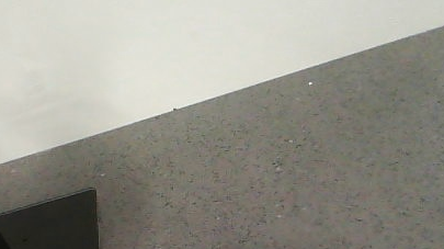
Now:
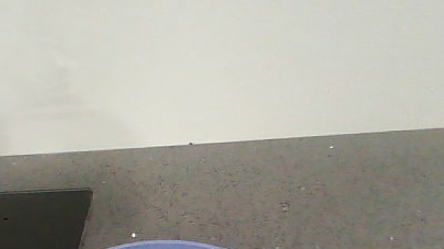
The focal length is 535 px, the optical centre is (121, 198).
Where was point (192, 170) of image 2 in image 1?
[182, 142]
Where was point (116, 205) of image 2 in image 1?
[121, 199]
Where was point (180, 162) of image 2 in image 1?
[169, 135]
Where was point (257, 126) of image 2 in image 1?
[234, 77]
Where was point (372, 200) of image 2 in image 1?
[357, 140]
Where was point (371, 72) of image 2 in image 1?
out of view
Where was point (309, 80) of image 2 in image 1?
[276, 22]
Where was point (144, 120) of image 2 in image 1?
[124, 99]
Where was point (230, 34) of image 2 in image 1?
out of view
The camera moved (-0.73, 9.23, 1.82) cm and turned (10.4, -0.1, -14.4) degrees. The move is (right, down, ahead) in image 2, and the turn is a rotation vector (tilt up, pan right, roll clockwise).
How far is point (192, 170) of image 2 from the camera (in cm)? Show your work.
In image 1: (182, 142)
Lens distortion: small
Without the rotation = (182, 142) rotated by (-10.4, 0.1, 14.4) degrees = (183, 255)
Parallax in y = 255 − 170 = 85 px
Pixels from centre = 255 − 198 = 57 px
Depth = (focal length × move down − pixels from centre × move ahead) ÷ parallax = (535 × 9.23 − 57 × 1.82) ÷ 85 = (4938.05 − 103.74) ÷ 85 = 4834.31 ÷ 85 = 56.9 cm
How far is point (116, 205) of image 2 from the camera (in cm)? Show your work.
In image 1: (121, 199)
Lens distortion: small
Without the rotation = (121, 199) rotated by (-10.4, 0.1, 14.4) degrees = (109, 296)
Parallax in y = 296 − 205 = 91 px
Pixels from centre = 296 − 198 = 98 px
Depth = (focal length × move down − pixels from centre × move ahead) ÷ parallax = (535 × 9.23 − 98 × 1.82) ÷ 91 = (4938.05 − 178.36) ÷ 91 = 4759.69 ÷ 91 = 52.3 cm
